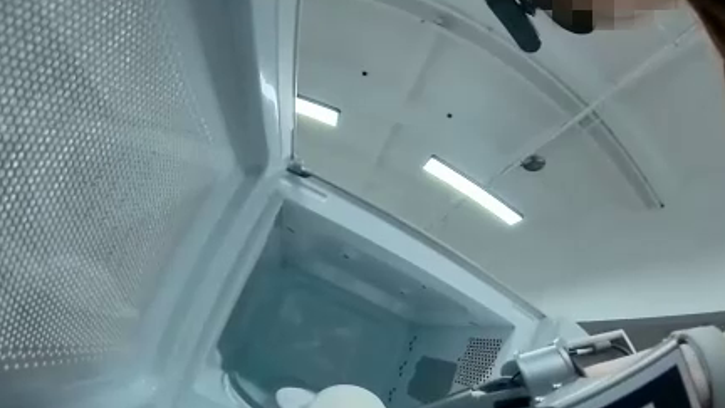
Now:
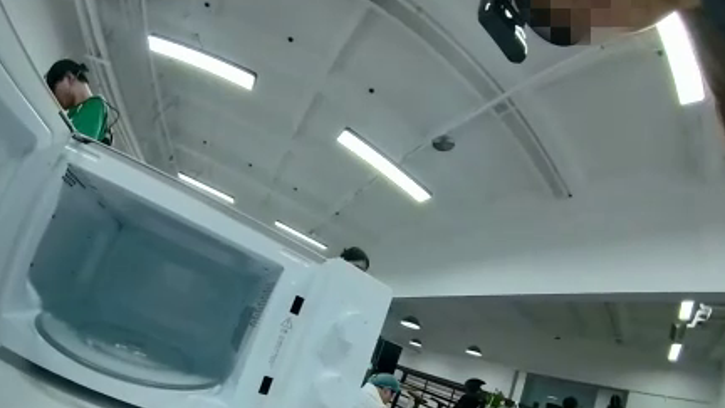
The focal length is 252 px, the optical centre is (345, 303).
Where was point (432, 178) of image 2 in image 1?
[521, 199]
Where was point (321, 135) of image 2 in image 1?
[402, 164]
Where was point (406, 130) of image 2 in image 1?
[491, 152]
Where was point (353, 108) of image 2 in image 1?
[434, 135]
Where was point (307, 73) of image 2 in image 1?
[386, 105]
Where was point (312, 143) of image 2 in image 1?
[393, 173]
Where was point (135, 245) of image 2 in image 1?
[297, 289]
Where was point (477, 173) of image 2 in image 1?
[567, 190]
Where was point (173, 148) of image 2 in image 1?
hidden
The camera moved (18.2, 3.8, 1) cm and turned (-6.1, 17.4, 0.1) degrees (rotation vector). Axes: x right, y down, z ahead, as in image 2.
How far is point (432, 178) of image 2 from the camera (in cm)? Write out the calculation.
Match in image 1: (521, 199)
Lens distortion: too large to triangulate
Depth by eye: about 342.1 cm
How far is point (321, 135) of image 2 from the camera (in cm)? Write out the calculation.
Match in image 1: (402, 164)
Lens distortion: too large to triangulate
Depth by eye: about 341.5 cm
